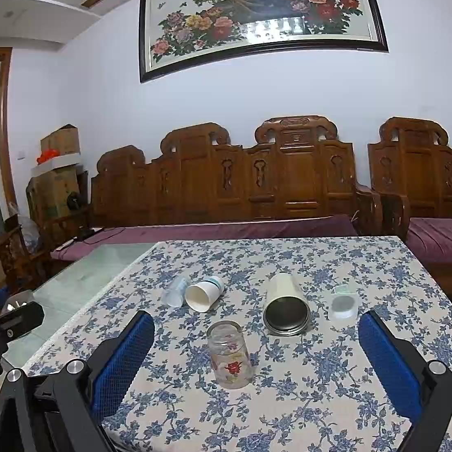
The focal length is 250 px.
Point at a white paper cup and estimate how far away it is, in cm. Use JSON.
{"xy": [203, 292], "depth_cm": 55.5}
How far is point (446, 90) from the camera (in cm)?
112.4
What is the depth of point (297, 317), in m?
0.487
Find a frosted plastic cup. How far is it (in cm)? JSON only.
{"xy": [176, 290], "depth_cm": 57.9}
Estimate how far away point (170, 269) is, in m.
0.794
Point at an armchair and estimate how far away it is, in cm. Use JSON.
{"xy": [438, 213], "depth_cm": 132.6}
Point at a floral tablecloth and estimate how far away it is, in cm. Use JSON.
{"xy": [299, 410], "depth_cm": 31.1}
